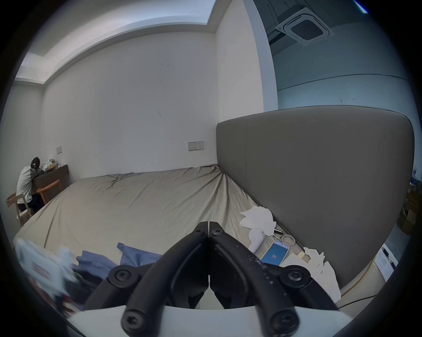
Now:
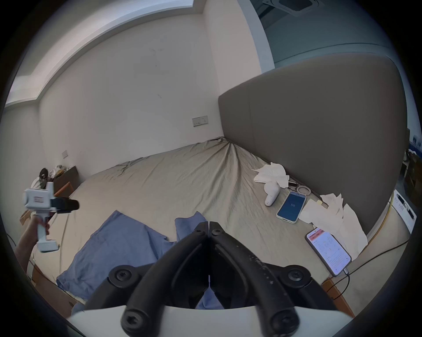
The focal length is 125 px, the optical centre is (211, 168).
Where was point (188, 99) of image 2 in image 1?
[187, 121]
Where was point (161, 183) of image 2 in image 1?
[147, 210]
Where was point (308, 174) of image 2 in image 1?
[294, 225]
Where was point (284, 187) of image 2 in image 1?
[269, 235]
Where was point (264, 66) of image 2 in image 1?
[268, 102]
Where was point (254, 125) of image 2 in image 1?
[248, 164]
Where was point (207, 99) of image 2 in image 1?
[205, 124]
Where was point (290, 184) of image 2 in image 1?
[276, 232]
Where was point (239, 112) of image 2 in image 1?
[236, 146]
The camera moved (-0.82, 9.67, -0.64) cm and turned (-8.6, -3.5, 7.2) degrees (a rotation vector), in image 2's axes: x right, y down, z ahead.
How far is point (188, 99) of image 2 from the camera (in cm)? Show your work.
Match in image 1: (187, 121)
Lens distortion: too large to triangulate
Estimated depth ≈ 124.2 cm
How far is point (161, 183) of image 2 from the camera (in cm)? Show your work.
Match in image 1: (147, 210)
Lens distortion: too large to triangulate
Estimated depth ≈ 70.5 cm
